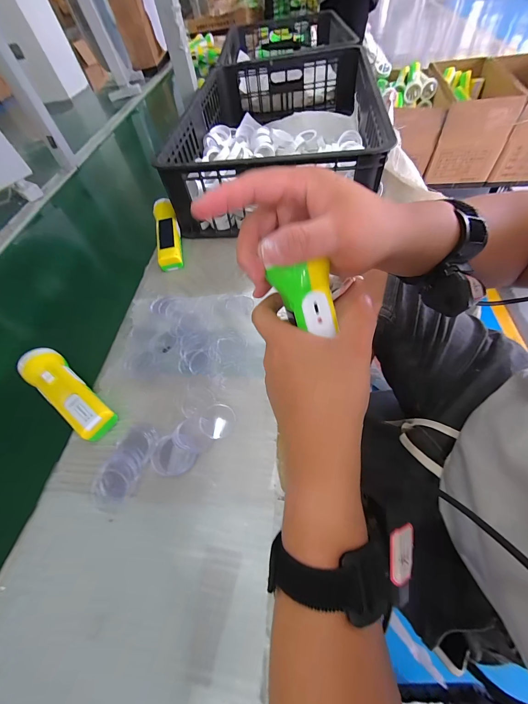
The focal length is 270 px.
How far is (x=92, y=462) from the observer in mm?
324

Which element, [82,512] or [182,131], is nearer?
[82,512]

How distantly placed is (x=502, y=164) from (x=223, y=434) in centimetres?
124.2

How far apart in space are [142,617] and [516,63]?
174.8 centimetres

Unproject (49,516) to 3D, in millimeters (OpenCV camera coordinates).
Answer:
(-236, 181, 296)

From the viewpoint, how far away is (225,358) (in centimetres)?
38.2

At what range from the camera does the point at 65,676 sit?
22.6 cm

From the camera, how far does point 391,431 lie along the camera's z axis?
1.481 feet

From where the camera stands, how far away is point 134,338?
42.1 centimetres

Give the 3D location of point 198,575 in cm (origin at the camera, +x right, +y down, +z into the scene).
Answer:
(-6.2, 21.1, 25.4)

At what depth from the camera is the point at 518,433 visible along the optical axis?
9.96 inches

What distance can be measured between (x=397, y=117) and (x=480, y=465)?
0.985 metres

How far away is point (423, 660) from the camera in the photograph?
0.222 meters

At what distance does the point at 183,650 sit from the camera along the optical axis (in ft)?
0.745

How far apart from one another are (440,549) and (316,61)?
1.102 meters

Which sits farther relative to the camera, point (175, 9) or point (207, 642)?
point (175, 9)

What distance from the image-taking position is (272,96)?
787 millimetres

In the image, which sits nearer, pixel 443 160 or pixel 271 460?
pixel 271 460

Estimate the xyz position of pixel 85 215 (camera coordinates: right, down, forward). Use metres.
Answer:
(-0.593, -0.451, 0.892)

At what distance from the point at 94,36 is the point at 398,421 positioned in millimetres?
1722

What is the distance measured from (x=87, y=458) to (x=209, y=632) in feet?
0.732

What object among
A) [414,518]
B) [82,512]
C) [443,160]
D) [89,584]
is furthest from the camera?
[443,160]

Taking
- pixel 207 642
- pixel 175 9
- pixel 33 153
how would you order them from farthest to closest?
pixel 33 153 → pixel 175 9 → pixel 207 642
